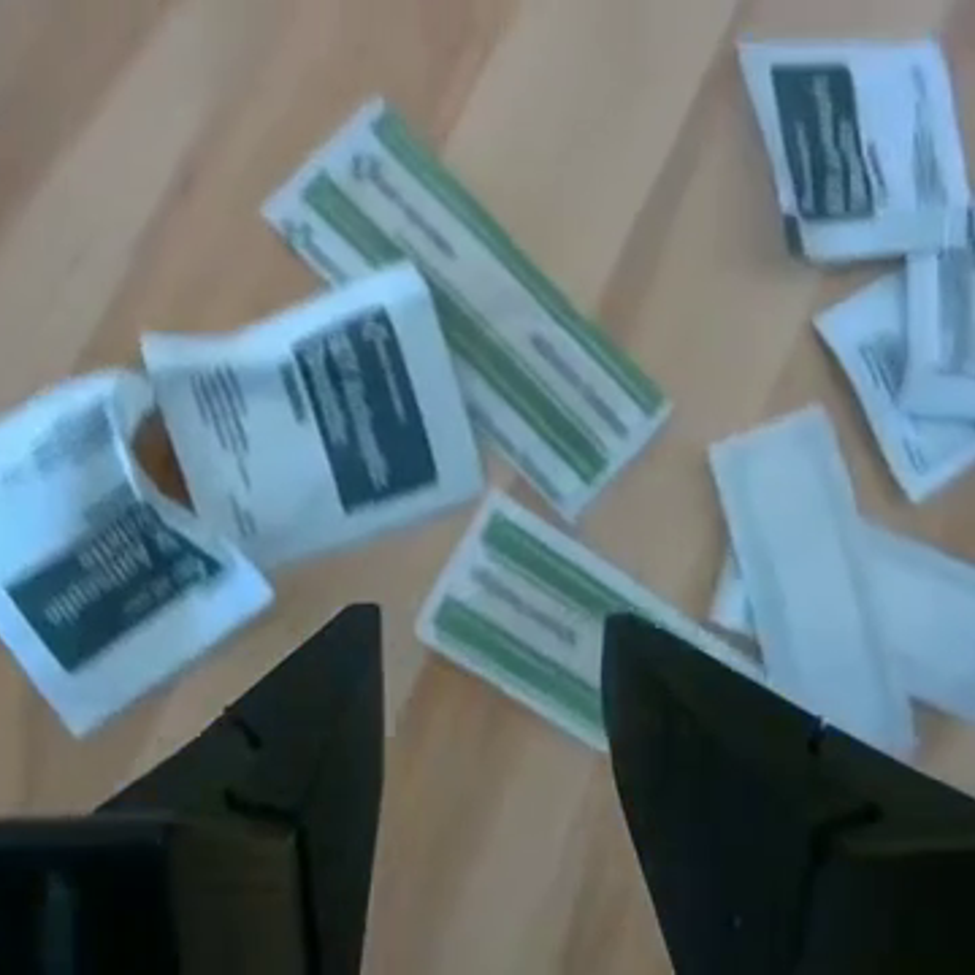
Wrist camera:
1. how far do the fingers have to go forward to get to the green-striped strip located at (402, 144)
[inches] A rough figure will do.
Close to 4 in.
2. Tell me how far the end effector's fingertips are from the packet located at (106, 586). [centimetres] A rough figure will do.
Estimated at 9 cm.
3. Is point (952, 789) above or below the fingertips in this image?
Point (952, 789) appears below the fingertips in the image.
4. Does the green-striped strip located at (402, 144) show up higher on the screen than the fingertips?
Yes.
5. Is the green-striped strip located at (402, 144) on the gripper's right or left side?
Easy: left.
